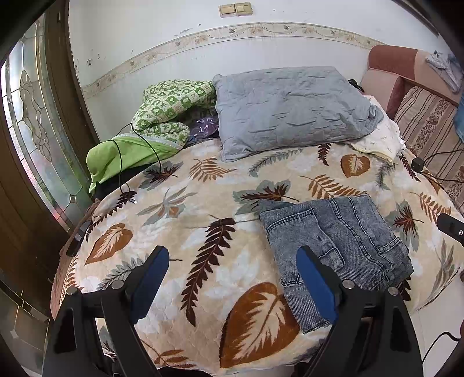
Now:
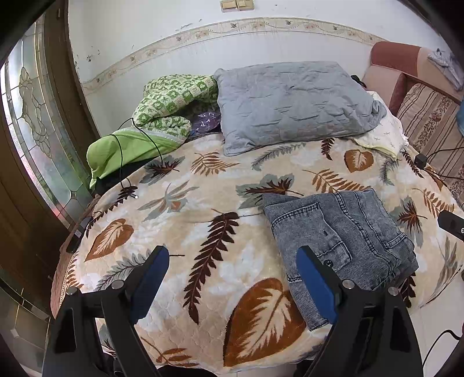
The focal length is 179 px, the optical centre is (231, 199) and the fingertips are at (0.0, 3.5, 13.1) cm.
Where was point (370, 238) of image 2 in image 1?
[363, 243]
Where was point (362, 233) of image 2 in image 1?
[356, 239]
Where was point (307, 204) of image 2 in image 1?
[302, 211]
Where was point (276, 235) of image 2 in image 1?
[271, 241]
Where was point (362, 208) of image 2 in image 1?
[357, 213]
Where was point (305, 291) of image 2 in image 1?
[299, 295]
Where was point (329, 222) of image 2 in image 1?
[323, 228]
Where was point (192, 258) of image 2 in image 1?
[189, 263]
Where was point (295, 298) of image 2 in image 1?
[289, 302]
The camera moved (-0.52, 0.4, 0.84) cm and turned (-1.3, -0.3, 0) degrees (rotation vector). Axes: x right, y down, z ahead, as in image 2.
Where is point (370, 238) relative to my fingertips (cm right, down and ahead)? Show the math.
Same point in image 1: (363, 243)
Lens distortion: too large to triangulate
Depth by eye ≈ 20.7 cm
Right of the camera ≈ 21.3 cm
Down from the camera ≈ 5.9 cm
Offset = (right, down, depth) - fingertips = (21.3, 5.9, 20.7) - (0.0, 3.5, 13.1) = (21.3, 2.4, 7.6) cm
Between the fingers? no
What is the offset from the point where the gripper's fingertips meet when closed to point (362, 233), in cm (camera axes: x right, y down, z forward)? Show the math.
Same point in image 1: (356, 239)
Lens distortion: too large to triangulate
Depth by eye ≈ 21.2 cm
Right of the camera ≈ 19.9 cm
Down from the camera ≈ 5.2 cm
Offset = (right, down, depth) - fingertips = (19.9, 5.2, 21.2) - (0.0, 3.5, 13.1) = (19.9, 1.7, 8.1) cm
Between the fingers? no
